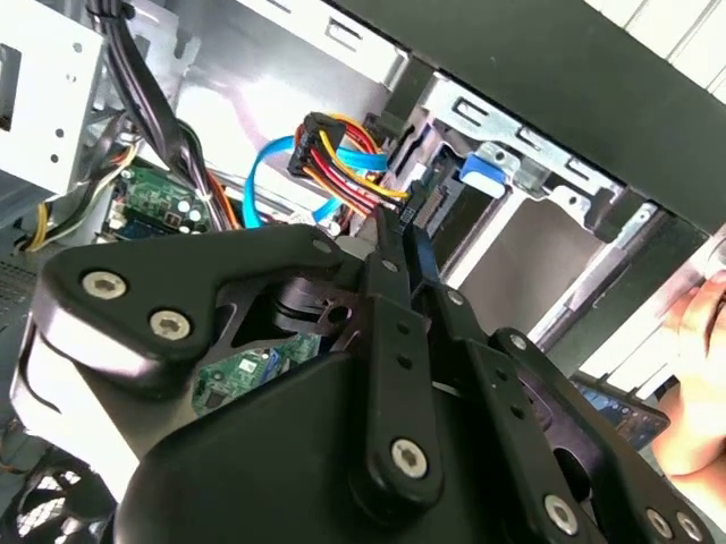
**the spot at pixel (205, 56) vs the spot at pixel (118, 58), which is further away**
The spot at pixel (205, 56)

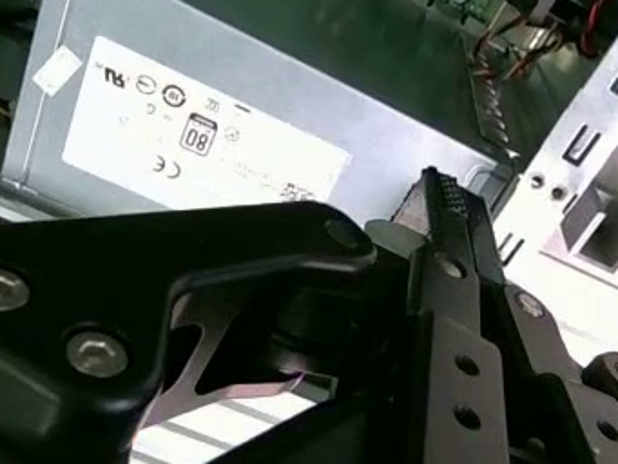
**the spot at pixel (501, 410) vs the spot at pixel (339, 127), which is further away**
The spot at pixel (339, 127)

